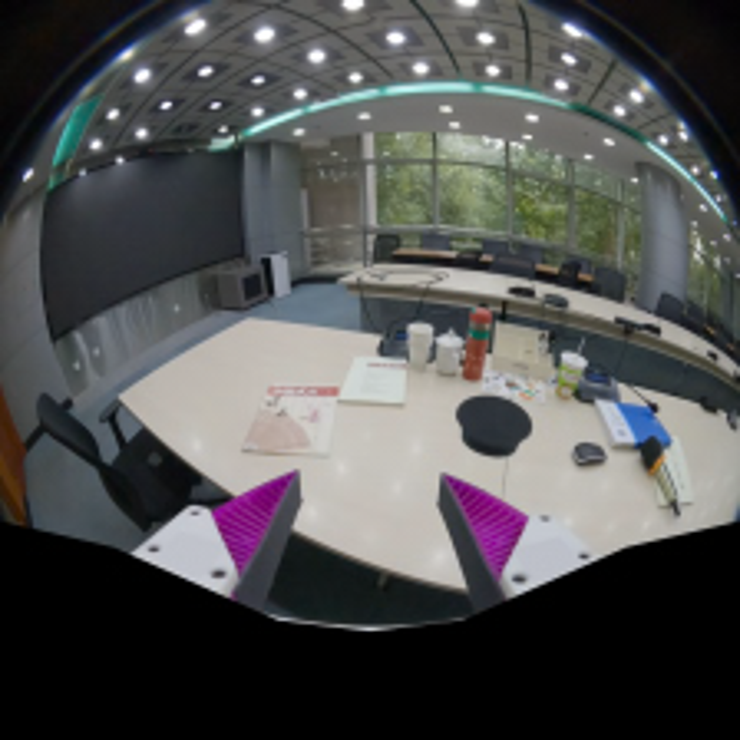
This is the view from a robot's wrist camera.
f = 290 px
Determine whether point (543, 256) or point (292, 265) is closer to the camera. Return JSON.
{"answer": "point (543, 256)"}
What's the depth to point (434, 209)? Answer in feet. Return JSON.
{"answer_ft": 15.3}
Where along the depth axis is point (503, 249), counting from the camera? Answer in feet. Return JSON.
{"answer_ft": 13.4}
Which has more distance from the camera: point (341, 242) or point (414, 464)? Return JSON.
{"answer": "point (341, 242)"}
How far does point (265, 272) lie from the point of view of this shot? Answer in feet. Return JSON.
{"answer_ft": 14.5}
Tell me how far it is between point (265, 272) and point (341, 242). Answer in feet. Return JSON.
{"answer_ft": 5.7}
